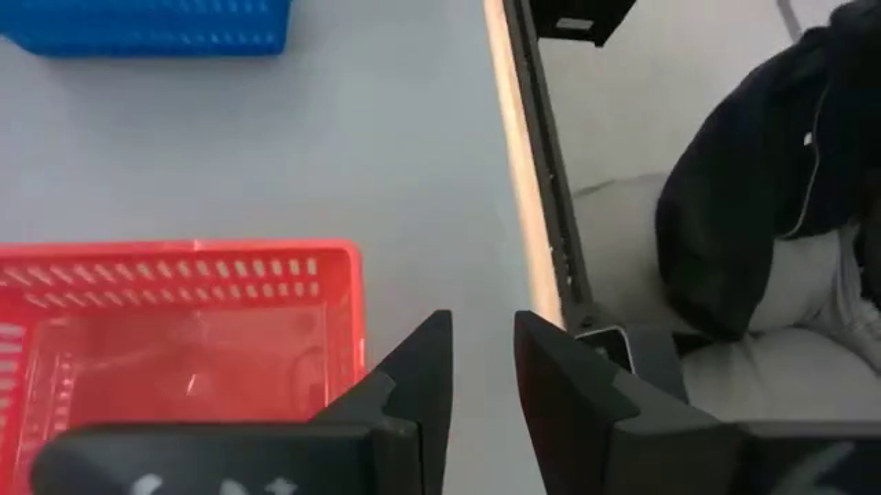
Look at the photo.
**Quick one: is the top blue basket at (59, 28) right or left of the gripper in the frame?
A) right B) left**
B)

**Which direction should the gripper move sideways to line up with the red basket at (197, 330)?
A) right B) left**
B)

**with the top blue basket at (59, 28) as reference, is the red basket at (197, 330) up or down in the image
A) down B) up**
A)

